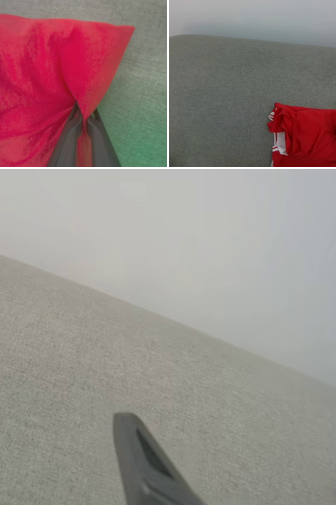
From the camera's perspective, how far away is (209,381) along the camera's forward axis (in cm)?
41.0

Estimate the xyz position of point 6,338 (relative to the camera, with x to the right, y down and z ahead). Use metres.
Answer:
(-0.133, 0.000, 0.319)

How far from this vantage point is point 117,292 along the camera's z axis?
689 millimetres

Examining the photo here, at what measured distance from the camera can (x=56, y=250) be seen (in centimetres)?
64.5

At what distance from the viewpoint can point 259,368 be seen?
19.39 inches

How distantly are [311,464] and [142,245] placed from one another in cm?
41.2

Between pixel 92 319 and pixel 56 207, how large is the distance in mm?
287

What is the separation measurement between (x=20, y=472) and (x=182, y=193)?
1.684 ft

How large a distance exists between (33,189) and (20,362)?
39.8 cm

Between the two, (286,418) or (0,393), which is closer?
(0,393)

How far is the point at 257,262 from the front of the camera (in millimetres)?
696

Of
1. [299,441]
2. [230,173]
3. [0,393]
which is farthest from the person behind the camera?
[230,173]

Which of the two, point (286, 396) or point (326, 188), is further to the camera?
point (326, 188)

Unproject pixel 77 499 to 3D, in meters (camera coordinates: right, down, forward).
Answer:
(-0.051, 0.097, 0.230)

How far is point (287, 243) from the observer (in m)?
0.69

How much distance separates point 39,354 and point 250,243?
0.45 metres

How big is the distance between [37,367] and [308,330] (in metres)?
0.56

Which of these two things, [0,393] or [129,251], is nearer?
[0,393]

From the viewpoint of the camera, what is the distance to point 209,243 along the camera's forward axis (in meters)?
0.67

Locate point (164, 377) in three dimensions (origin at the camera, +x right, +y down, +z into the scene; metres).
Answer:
(-0.004, 0.036, 0.377)

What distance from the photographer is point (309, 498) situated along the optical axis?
33.2 centimetres

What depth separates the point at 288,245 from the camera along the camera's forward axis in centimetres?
68.9

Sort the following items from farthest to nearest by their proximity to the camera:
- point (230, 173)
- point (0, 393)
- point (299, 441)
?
point (230, 173)
point (299, 441)
point (0, 393)
